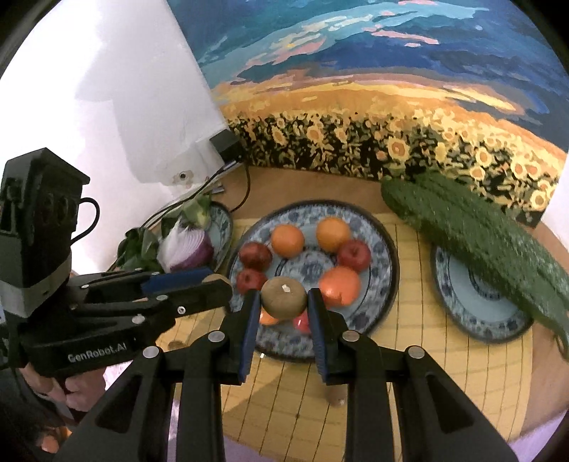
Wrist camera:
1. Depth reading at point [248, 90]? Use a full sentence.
Judging by eye, point [248, 90] is 25.7cm from the camera.
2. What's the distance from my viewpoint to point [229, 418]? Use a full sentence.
Point [229, 418] is at a depth of 15.1cm.
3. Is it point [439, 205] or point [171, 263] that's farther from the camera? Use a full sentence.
In this photo, of point [439, 205] and point [171, 263], the more distant one is point [171, 263].
